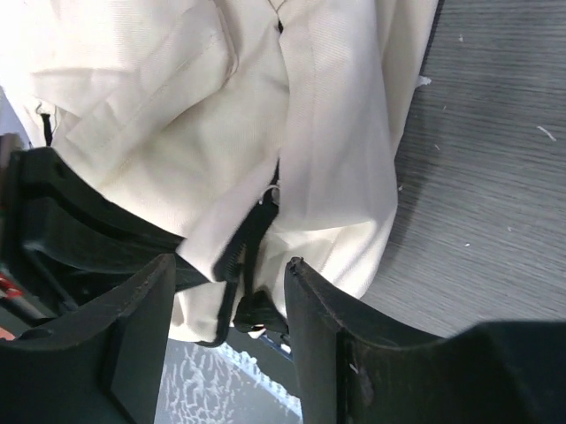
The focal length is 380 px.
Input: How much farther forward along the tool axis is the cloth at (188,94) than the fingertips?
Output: 0.110 m
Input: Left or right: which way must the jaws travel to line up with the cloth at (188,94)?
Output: left
